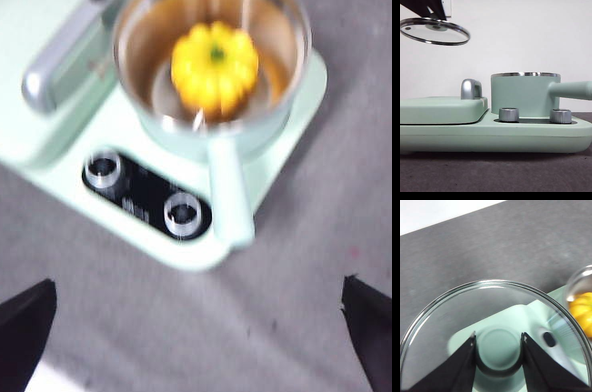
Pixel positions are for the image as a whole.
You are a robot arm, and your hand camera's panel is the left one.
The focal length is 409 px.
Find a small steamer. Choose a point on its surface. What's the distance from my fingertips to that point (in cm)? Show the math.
Where the fingertips would meet: at (202, 291), depth ≈ 12.3 cm
Small steamer: at (215, 66), depth ≈ 35.2 cm
Ahead = object depth − fingertip depth = 35.2 − 12.3 = 22.9 cm
Right of the fingertips ≈ 1.3 cm
Down from the fingertips ≈ -13.8 cm
Distance = √(ahead² + right² + down²) = √(22.9² + 1.3² + (-13.8)²) = 26.8 cm
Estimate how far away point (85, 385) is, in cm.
39.0
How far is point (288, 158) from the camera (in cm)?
44.1
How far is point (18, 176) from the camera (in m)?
0.449
